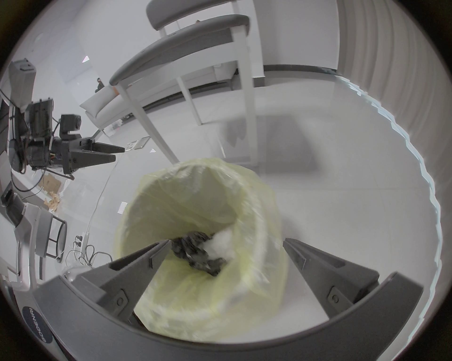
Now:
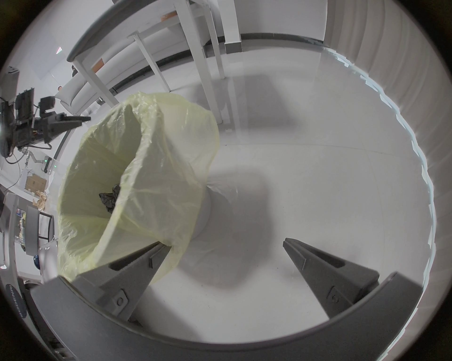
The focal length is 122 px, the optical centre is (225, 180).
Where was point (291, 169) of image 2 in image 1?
[317, 212]
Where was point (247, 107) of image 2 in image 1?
[278, 150]
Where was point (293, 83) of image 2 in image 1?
[315, 123]
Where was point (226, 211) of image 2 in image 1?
hidden
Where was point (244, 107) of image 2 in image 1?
[275, 151]
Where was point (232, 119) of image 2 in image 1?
[266, 162]
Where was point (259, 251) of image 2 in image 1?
[291, 281]
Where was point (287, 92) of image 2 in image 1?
[311, 135]
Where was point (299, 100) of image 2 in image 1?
[322, 143]
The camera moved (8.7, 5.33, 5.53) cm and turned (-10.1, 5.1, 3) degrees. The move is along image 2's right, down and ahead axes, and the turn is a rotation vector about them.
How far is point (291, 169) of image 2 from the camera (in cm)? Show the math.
Match in image 1: (317, 212)
Lens distortion: too large to triangulate
Depth ≈ 29.2 cm
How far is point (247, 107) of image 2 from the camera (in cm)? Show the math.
Match in image 1: (278, 150)
Lens distortion: too large to triangulate
Depth ≈ 40.6 cm
